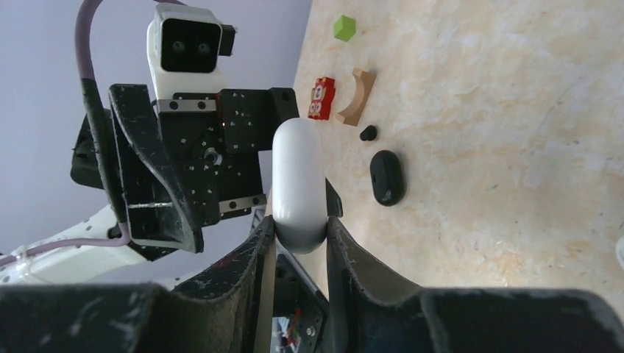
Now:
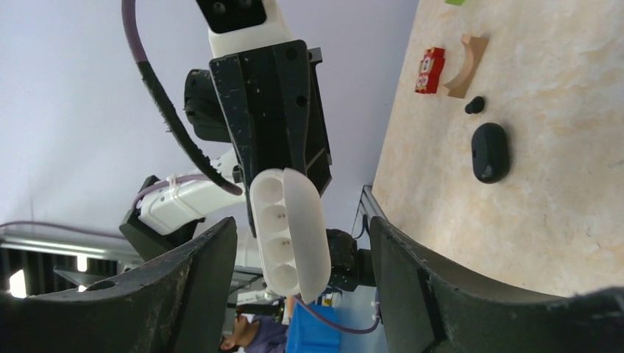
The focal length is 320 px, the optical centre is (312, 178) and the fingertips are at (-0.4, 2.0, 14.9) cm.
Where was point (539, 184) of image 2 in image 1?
[432, 206]
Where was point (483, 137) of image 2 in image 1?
[381, 163]
